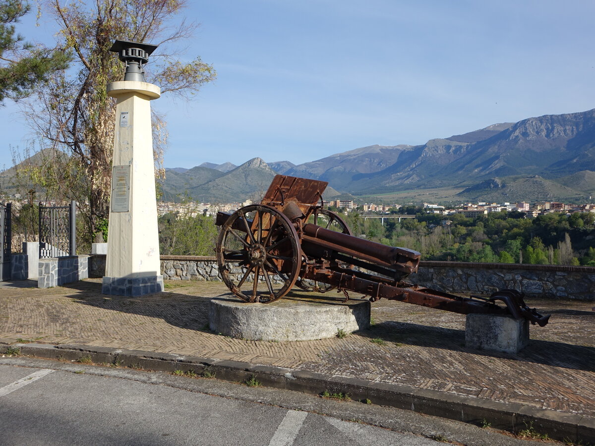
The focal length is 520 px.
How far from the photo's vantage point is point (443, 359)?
566cm

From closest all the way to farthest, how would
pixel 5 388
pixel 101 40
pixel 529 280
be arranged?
pixel 5 388 < pixel 529 280 < pixel 101 40

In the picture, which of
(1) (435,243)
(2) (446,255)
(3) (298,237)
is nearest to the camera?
(3) (298,237)

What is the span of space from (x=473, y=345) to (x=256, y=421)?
10.2 feet

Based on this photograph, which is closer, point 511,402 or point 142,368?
point 511,402

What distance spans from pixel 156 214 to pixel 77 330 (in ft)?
12.4

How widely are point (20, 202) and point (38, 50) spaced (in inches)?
317

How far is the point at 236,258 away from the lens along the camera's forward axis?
7.51m

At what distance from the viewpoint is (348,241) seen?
22.4 ft

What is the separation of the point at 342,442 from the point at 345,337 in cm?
292

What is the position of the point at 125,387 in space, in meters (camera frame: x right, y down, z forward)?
(-1.68, 1.61, 5.06)

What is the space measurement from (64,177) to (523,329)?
15587 millimetres

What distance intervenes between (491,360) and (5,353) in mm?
5726

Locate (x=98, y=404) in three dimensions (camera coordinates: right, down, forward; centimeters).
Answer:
(-175, 160, 456)

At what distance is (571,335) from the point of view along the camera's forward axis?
696 centimetres

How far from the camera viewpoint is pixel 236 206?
33.9m

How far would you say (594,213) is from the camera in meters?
36.7

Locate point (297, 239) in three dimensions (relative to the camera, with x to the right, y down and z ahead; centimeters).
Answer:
(0, 20, 656)

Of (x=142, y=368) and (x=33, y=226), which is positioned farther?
(x=33, y=226)

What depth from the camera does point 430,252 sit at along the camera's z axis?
3419cm

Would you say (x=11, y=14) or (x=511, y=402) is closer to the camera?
(x=511, y=402)

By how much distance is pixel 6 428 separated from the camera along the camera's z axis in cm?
400

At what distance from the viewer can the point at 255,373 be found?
5.20 m
